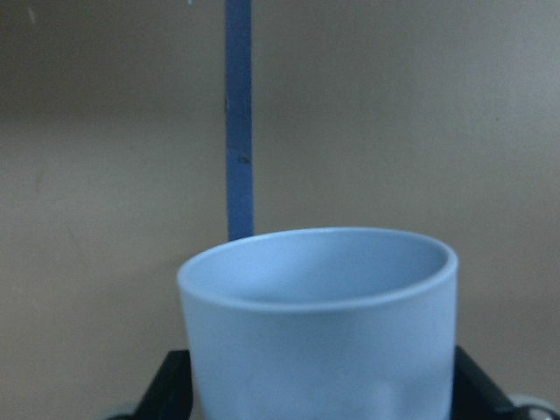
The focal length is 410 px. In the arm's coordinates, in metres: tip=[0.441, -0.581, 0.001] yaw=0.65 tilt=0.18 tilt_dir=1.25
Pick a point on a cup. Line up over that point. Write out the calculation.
Cup: pixel (327, 323)
Spot straight below the gripper: (312, 357)
Gap right in the picture: about -0.003 m
Gap up in the picture: about 0.025 m
Picture right, in the arm's axes = (cos(yaw), sin(yaw)) = (cos(0.65), sin(0.65)) = (0.796, 0.605)
Picture up, in the arm's axes = (-sin(yaw), cos(yaw)) = (-0.605, 0.796)
Move = gap right * picture right + gap up * picture up = -0.003 * (0.796, 0.605) + 0.025 * (-0.605, 0.796) = (-0.018, 0.018) m
New position = tip + move = (0.441, -0.581) + (-0.018, 0.018) = (0.423, -0.563) m
Length of the move = sqrt((-0.018)^2 + 0.018^2) = 0.025 m
Lined up before the move (within 0.02 m)? 0.025 >= 0.02, so no
